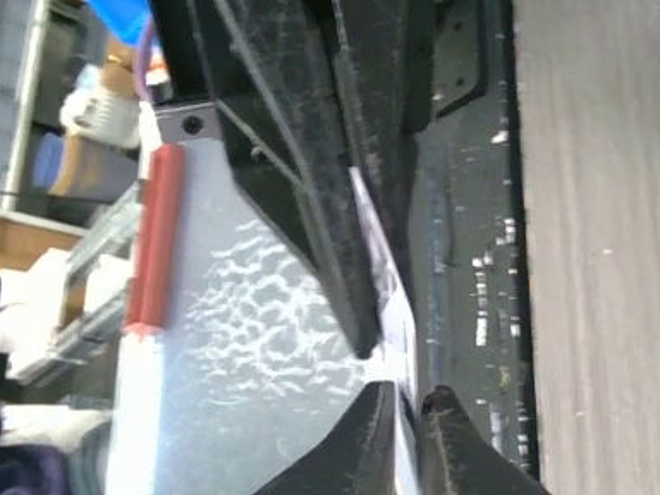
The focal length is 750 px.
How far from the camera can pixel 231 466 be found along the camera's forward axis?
582 mm

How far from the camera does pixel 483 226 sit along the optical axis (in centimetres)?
41.0

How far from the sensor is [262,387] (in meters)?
0.57

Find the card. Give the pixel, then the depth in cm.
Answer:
(385, 294), 15.4 cm

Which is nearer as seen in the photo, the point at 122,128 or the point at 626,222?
the point at 626,222

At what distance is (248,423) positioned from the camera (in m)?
0.58

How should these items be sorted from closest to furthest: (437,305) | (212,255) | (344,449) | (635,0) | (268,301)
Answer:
(344,449), (635,0), (437,305), (268,301), (212,255)

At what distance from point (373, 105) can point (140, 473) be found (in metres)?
0.66

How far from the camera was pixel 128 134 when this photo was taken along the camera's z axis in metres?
3.69

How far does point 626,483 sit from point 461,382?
0.12 metres

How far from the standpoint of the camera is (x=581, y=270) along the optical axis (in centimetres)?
34.5

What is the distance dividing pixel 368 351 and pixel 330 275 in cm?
1.8

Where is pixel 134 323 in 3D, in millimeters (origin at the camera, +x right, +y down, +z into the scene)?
(-193, 78, 771)

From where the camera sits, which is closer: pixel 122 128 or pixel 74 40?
pixel 122 128

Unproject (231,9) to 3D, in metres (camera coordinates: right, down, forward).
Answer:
(-0.019, -0.047, 0.156)

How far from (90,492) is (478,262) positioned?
2.533ft

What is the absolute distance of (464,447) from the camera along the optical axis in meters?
0.10

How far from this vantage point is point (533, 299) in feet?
1.21
